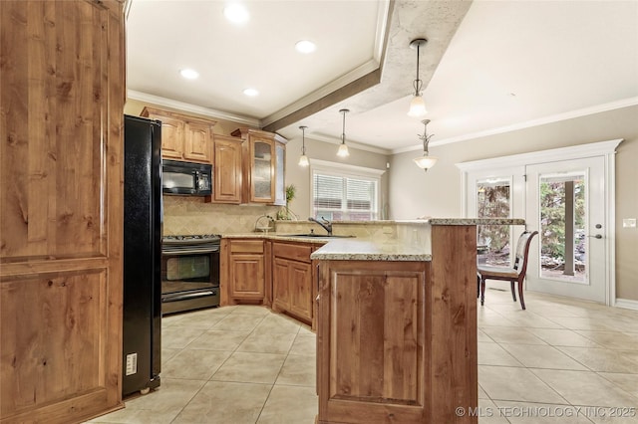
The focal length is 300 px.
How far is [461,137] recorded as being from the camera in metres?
5.73

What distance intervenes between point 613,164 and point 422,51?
358 centimetres

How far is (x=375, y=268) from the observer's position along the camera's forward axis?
1559 mm

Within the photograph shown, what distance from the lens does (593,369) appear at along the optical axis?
2.22 metres

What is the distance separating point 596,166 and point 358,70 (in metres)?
3.73

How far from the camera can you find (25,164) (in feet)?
4.82

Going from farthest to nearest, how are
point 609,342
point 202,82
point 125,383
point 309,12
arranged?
point 202,82
point 609,342
point 309,12
point 125,383

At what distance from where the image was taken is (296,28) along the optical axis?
2479 millimetres

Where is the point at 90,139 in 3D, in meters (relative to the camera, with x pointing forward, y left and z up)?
(1.65, 1.28, 0.40)

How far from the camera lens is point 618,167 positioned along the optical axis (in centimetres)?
399

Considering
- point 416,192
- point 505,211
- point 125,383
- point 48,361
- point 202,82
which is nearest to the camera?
point 48,361

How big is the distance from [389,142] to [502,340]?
14.7ft

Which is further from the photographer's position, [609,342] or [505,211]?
[505,211]

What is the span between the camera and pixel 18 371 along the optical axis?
144cm

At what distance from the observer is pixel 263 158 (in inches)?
176

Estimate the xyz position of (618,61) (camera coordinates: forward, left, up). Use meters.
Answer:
(3.00, -3.04, 1.53)

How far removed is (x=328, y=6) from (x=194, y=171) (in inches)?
98.6

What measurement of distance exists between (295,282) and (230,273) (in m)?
1.04

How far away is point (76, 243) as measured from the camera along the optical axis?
5.27ft

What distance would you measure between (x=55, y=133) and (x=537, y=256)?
590 centimetres

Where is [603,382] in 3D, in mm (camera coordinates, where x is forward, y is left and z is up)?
(2039, -1962, -1178)

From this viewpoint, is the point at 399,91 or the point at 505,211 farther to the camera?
the point at 505,211

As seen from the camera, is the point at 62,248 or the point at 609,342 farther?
the point at 609,342
